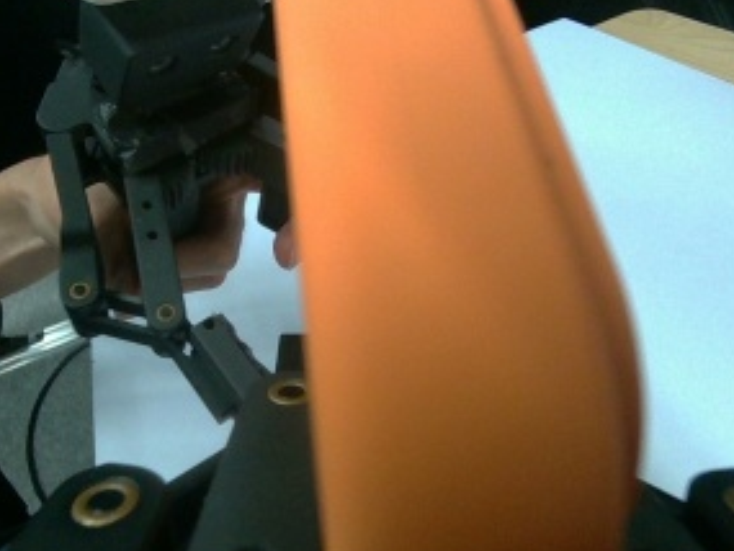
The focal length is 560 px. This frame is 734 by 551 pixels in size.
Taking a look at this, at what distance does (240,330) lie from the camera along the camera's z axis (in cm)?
34.8

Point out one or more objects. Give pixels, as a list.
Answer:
- case (441, 287)

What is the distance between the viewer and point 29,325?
1460 millimetres

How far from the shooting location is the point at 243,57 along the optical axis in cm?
18.3

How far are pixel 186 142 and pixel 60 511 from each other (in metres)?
0.135

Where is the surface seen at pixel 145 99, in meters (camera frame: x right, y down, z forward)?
(-0.068, -0.054, 0.165)

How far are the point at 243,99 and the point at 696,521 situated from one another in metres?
0.164

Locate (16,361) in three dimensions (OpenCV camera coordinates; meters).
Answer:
(-0.915, 0.226, 1.380)

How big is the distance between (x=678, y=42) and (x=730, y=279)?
321 mm

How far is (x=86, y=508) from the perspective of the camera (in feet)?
0.200

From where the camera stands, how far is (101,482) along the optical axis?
0.207ft

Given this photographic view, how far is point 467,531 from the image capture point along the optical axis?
5.8 cm

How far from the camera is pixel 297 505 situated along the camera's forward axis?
0.202 ft

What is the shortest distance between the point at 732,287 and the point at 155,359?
32.8 centimetres

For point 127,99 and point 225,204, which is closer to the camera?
point 127,99

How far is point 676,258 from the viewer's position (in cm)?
32.7

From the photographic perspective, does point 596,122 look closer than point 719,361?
No

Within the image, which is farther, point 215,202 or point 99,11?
point 215,202
